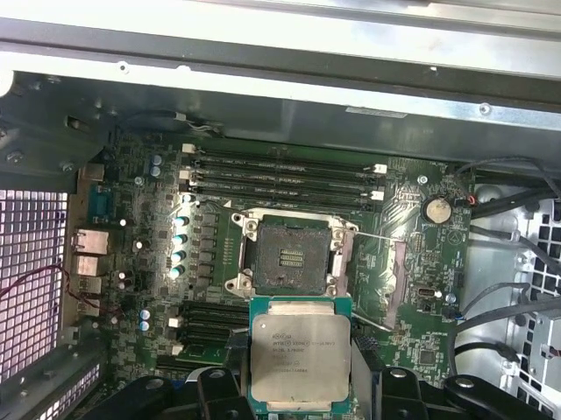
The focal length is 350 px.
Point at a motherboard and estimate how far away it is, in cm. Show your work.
Position in the image: (213, 223)
Endpoints: (81, 260), (461, 287)
Apparent size = sqrt((461 - 81)^2 + (287 - 260)^2) = 381 px
Physical size ≈ 29.8 cm
Depth = focal length * physical size / apparent size = 350 * 29.8 / 381 = 27.4 cm
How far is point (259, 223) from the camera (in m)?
0.281
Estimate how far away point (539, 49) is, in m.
0.304
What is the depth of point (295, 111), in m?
0.187
